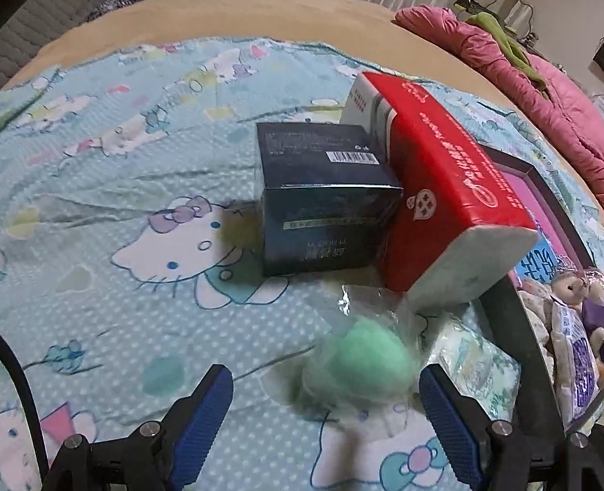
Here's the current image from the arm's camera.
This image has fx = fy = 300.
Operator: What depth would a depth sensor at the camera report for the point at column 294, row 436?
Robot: About 12.7 cm
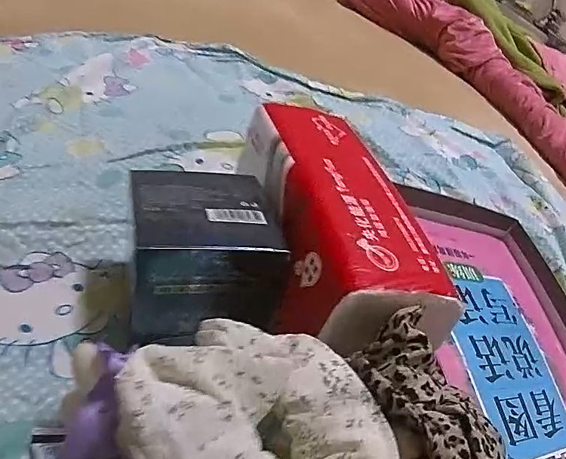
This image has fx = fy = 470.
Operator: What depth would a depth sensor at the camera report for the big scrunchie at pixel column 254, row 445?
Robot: About 12.5 cm
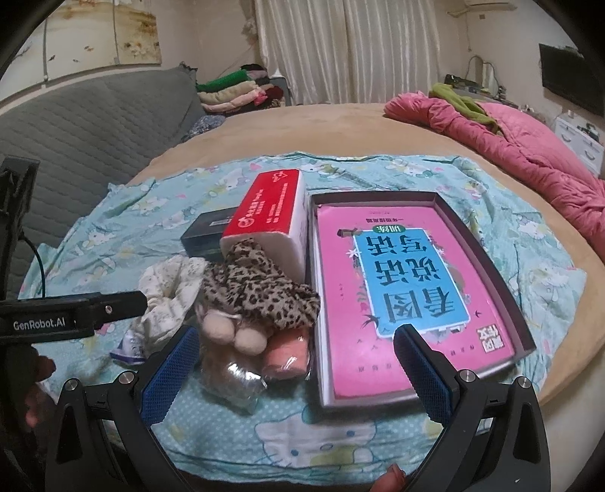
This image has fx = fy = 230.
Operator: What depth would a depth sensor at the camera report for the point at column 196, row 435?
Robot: About 15.4 cm
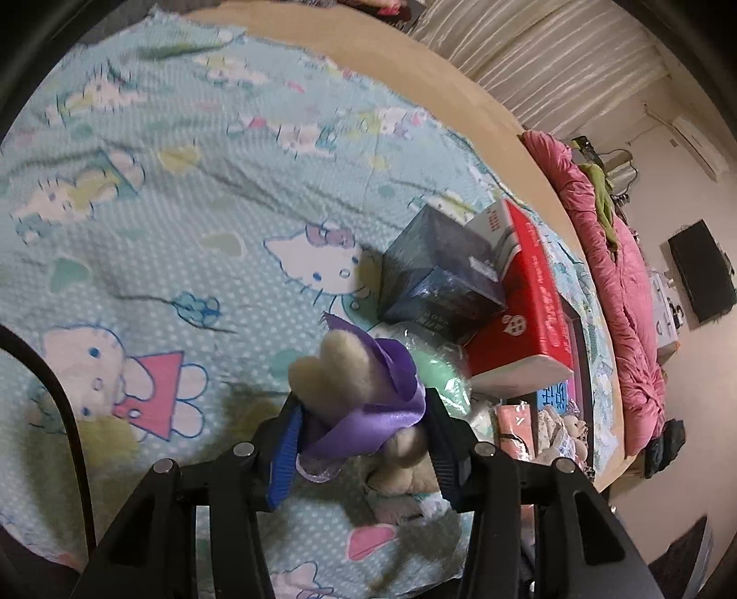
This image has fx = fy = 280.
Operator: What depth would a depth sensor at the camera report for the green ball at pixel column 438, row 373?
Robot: About 17.4 cm
